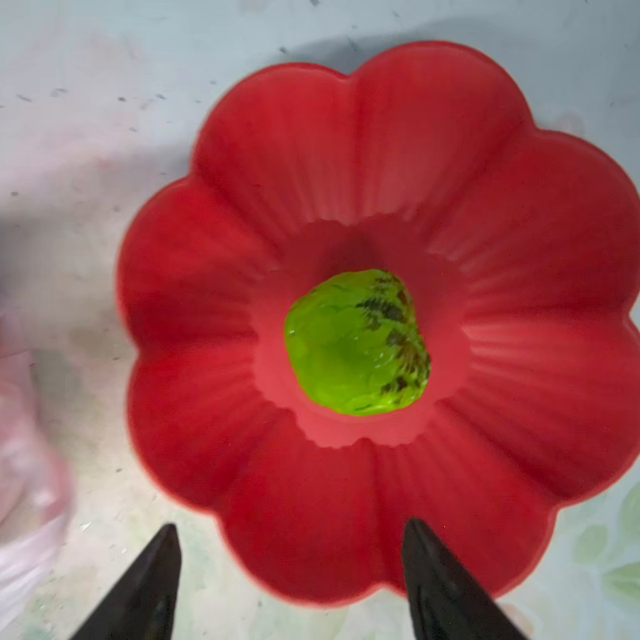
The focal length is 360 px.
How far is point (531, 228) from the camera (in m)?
0.19
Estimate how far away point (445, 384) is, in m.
0.22
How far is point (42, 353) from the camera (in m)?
0.25
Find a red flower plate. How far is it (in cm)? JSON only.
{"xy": [394, 167], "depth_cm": 20.2}
